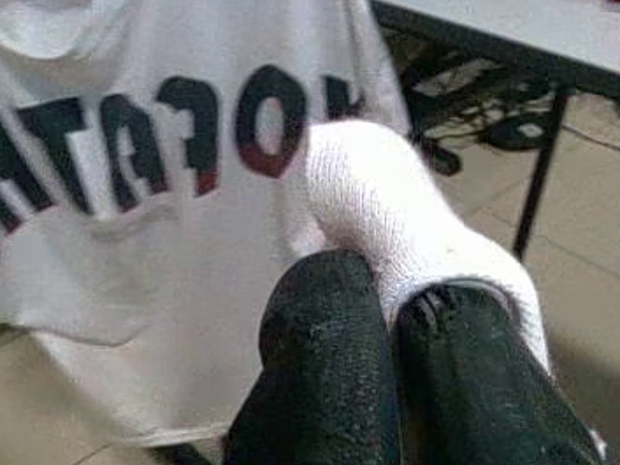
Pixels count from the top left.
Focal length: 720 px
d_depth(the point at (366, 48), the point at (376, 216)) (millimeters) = 442
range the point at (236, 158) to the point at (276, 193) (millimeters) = 45
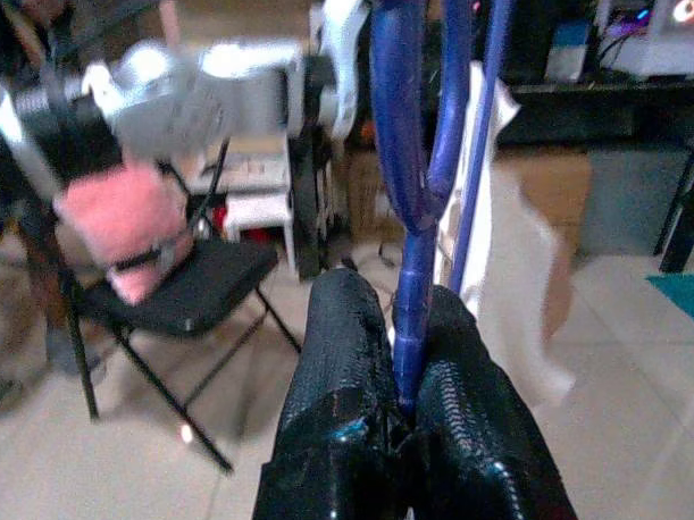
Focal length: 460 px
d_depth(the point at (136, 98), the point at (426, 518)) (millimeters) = 182
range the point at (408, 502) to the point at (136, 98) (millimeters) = 246
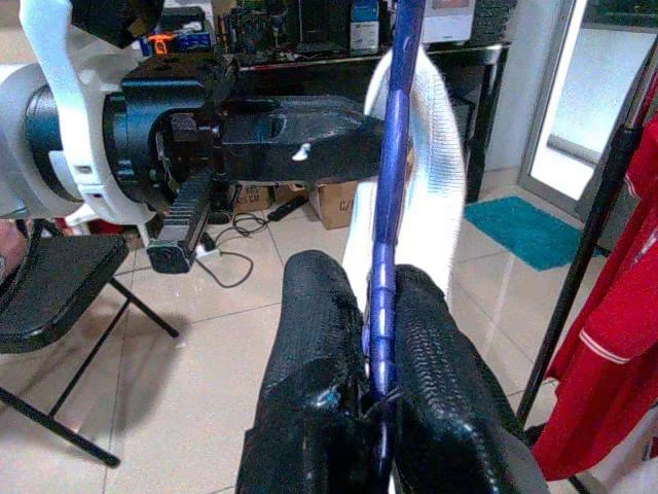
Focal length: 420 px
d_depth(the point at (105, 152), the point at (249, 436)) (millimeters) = 84
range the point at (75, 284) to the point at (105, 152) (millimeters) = 842
